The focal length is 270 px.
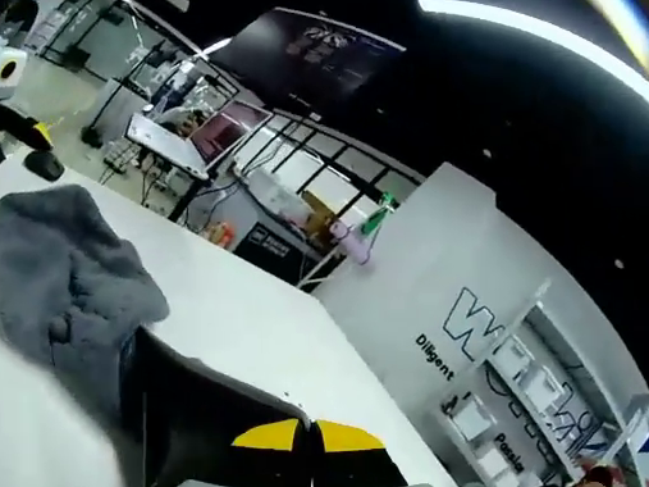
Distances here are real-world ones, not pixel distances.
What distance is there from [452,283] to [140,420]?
8.588 ft

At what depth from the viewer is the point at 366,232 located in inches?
97.60

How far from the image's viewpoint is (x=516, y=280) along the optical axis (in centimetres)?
209.3

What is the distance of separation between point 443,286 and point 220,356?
2415 mm

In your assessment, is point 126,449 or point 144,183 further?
point 144,183

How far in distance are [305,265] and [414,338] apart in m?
1.267

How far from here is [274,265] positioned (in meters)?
2.506

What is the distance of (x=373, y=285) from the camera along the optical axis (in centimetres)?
262.8

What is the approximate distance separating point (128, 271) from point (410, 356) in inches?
94.97

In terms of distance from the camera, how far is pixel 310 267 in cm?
269.0

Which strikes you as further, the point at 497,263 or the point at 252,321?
the point at 497,263

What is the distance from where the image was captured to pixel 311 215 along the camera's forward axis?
2.729m

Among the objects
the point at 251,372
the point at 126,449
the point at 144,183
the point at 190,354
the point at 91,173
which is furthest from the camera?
the point at 144,183

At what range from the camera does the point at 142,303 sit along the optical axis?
23.5 cm

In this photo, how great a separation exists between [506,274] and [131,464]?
279.7 cm

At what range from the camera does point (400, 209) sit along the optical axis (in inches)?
112.81

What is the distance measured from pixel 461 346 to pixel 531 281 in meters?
0.963

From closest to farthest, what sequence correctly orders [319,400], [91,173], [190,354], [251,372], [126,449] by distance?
1. [126,449]
2. [190,354]
3. [251,372]
4. [319,400]
5. [91,173]

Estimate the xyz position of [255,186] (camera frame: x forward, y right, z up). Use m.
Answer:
(2.332, -0.607, 0.524)

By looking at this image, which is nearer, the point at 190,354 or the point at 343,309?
the point at 190,354

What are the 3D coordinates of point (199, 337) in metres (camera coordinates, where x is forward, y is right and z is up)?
(0.354, -0.189, -0.136)

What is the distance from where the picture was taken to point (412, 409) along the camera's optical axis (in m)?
1.968

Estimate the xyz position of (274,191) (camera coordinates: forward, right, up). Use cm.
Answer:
(221.4, -41.0, 44.3)
